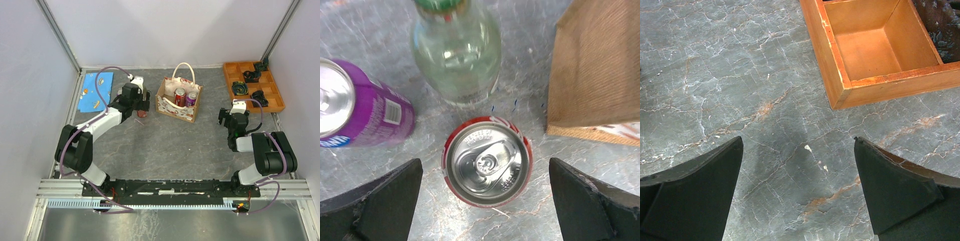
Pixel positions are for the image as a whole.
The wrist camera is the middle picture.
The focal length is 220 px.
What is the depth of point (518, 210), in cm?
25.0
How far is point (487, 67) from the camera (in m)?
0.145
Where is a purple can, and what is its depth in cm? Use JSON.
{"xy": [352, 107], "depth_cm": 14.4}
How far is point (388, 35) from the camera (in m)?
0.260
